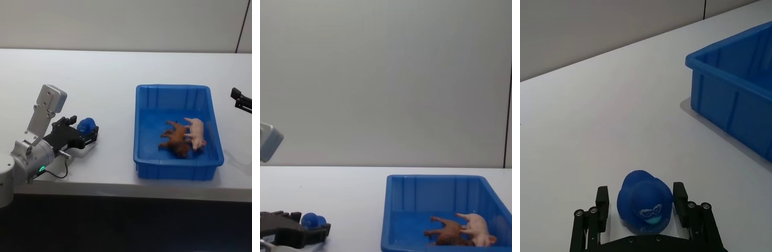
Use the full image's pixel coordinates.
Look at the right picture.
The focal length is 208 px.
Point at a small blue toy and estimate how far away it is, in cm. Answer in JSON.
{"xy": [645, 201], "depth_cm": 14.4}
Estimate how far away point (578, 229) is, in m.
0.15
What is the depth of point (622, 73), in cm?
36.6
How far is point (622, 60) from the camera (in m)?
0.41
